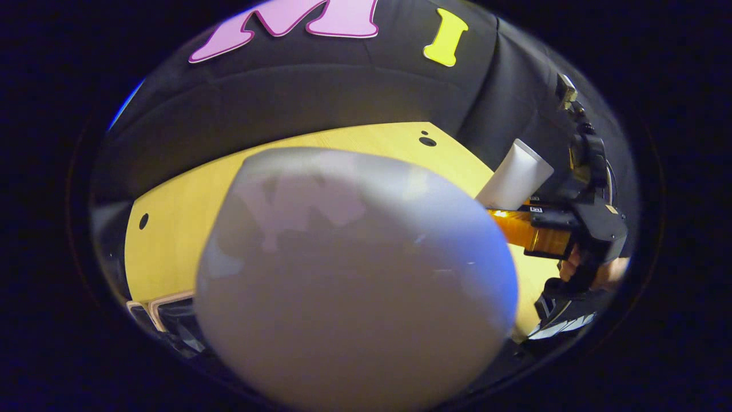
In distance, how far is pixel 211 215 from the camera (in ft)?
0.755
